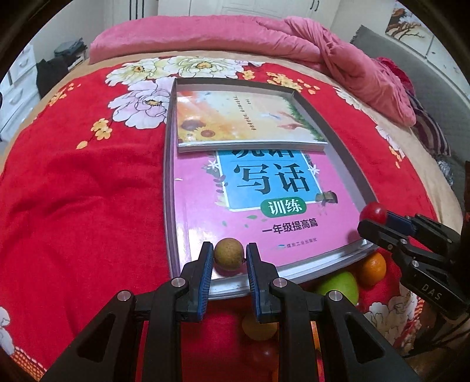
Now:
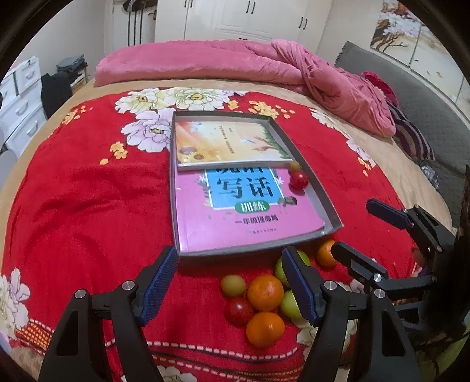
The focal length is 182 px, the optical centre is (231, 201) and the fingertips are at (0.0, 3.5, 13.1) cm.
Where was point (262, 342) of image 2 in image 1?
out of view
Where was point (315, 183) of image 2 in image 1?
[356, 173]
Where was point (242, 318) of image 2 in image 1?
[270, 366]
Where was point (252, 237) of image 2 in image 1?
[286, 254]
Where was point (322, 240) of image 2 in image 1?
[370, 255]
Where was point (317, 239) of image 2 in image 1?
[368, 255]
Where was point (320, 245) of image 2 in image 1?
[367, 259]
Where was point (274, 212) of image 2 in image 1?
[313, 213]
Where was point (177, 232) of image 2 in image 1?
[175, 248]
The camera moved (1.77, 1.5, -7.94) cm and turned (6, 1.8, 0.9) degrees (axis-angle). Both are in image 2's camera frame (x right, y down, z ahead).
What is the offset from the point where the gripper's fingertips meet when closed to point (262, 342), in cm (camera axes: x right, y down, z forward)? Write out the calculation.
In image 1: out of view, so can't triangulate
Estimated depth ~ 14.0 cm
Right of the camera ~ 3.1 cm
Down from the camera ~ 14.2 cm
Offset = (right, down, depth) - fingertips = (3.1, 14.2, 14.0) - (0.0, 3.5, 13.1) = (3.1, 10.7, 0.9) cm
Is that point where the fingertips would close? no
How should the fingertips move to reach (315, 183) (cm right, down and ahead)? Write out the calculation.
In image 1: (356, 173)
Lens distortion: too large to triangulate
Estimated depth ~ 28.1 cm
Right of the camera ~ 14.2 cm
Down from the camera ~ -3.0 cm
Offset = (right, down, depth) - fingertips = (14.2, -3.0, 28.1) - (0.0, 3.5, 13.1) = (14.2, -6.5, 15.0) cm
Is that point where the fingertips would close? no
